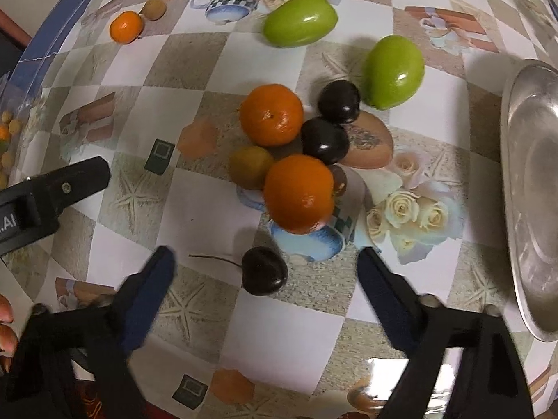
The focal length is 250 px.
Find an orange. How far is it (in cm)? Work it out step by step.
Pixel: (297, 192)
Edge pixels: (297, 154), (299, 233)
Apparent span = sqrt((299 - 297)^2 + (233 - 154)^2) = 79 px
Actual span ≈ 3.9 cm
Distance = focal length * actual span / apparent span = 250 * 3.9 / 79 = 12.3 cm
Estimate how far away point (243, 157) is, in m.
0.141
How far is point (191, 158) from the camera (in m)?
0.169
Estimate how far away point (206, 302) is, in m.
0.147
